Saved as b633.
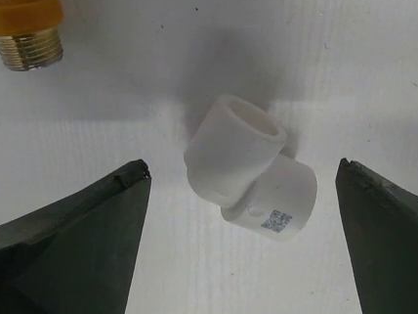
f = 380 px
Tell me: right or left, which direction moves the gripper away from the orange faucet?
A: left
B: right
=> B
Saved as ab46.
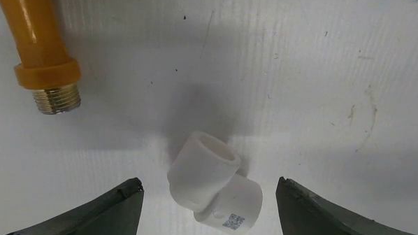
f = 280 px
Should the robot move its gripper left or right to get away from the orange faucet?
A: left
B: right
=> B
